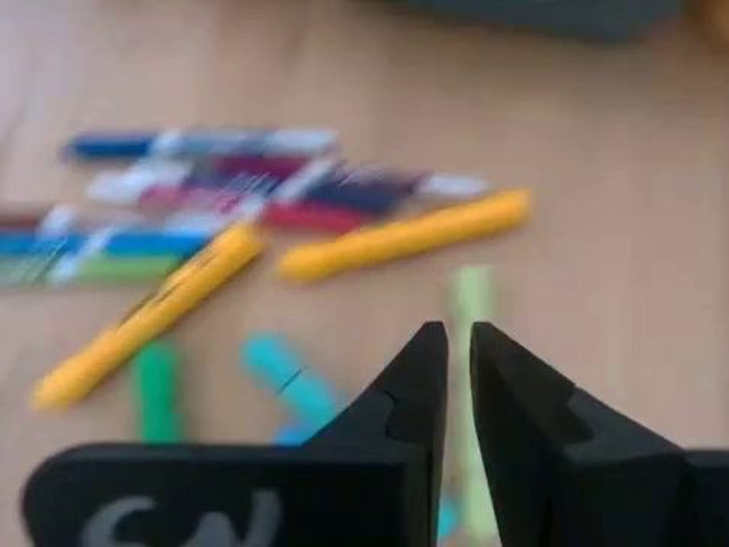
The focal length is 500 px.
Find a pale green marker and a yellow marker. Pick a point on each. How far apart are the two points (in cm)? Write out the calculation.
Pale green marker: pixel (474, 286), depth: about 26.2 cm
Yellow marker: pixel (234, 248), depth: about 24.5 cm
Offset in the image plane: about 12.3 cm
Depth offset = 26.2 - 24.5 = 1.7 cm
Distance = sqrt(offset in the image plane^2 + depth offset^2) = sqrt(12.3^2 + 1.7^2) = 12.4 cm
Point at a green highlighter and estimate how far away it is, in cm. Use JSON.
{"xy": [157, 359], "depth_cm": 23.6}
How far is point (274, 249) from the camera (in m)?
0.262
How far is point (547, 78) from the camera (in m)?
0.295
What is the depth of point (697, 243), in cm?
27.4
